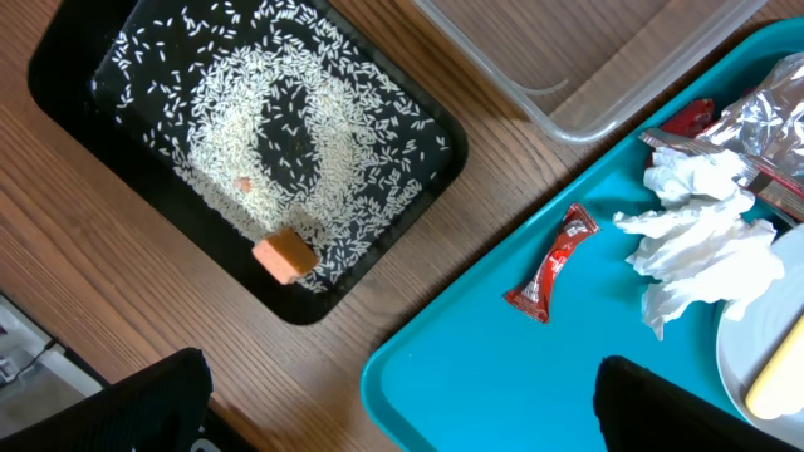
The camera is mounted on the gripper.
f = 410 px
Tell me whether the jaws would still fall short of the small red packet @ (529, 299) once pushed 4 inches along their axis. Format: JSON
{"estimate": true}
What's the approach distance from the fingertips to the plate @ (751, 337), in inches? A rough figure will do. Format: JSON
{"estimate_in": 6}
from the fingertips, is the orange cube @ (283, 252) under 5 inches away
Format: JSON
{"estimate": false}
